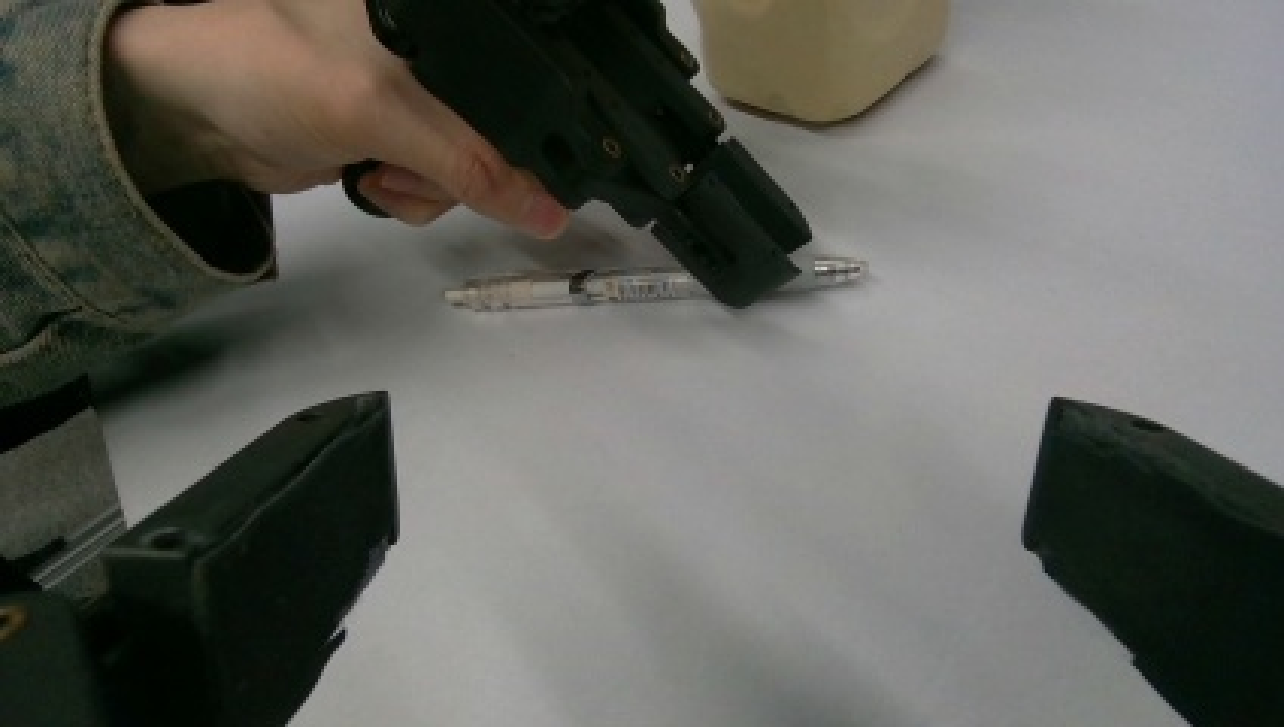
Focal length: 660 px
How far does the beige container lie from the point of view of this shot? 0.242 meters
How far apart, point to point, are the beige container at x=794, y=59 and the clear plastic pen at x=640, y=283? 0.105 meters
